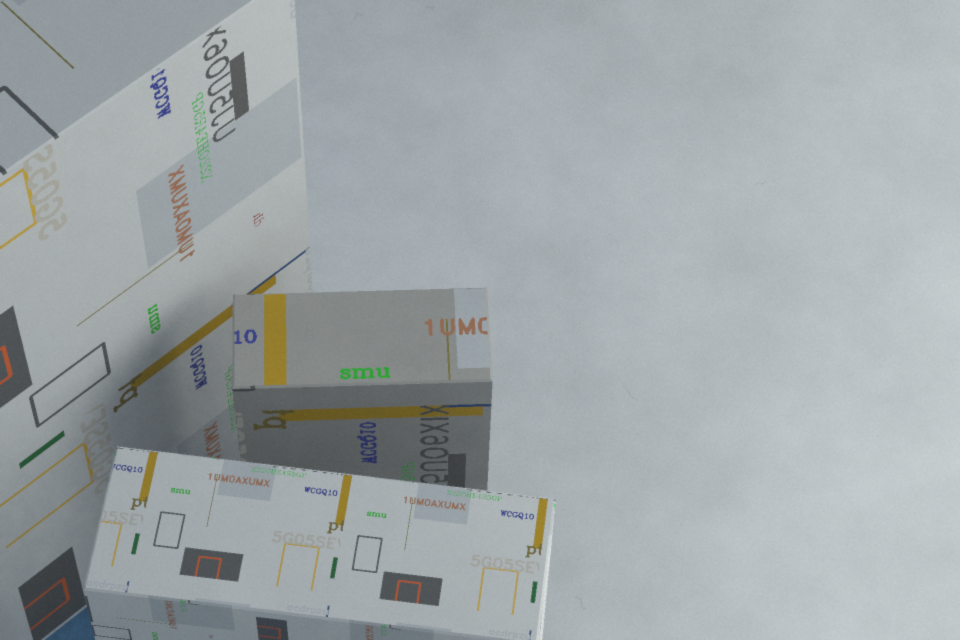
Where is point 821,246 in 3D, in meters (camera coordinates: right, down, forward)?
(0.161, -0.035, 1.196)

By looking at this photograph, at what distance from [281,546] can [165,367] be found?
133mm

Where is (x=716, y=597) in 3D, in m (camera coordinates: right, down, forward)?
(0.102, 0.120, 1.096)

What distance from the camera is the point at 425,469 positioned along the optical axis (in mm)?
1000

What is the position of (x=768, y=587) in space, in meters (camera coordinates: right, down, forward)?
(0.125, 0.116, 1.099)

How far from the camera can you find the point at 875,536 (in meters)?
1.11

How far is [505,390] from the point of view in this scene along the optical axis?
115.0cm

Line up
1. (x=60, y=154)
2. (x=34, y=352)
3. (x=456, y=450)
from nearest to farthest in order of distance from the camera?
1. (x=60, y=154)
2. (x=34, y=352)
3. (x=456, y=450)

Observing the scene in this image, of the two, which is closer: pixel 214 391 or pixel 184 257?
pixel 184 257

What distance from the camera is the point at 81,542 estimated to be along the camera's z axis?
1.04m

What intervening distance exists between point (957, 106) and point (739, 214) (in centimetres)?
12.9

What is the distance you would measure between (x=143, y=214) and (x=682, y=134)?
39.0cm

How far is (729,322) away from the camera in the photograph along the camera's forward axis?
1.17 meters

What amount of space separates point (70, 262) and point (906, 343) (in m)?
0.44

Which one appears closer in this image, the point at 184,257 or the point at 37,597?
the point at 184,257

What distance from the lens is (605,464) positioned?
3.708 ft

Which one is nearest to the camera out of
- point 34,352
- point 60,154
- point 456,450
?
point 60,154

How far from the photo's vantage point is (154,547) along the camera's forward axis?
0.89 metres

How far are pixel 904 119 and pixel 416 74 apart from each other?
0.24 meters

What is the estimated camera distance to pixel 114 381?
0.97 meters

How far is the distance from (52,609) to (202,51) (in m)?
0.30

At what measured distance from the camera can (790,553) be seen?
1108mm

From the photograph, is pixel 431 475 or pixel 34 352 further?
pixel 431 475
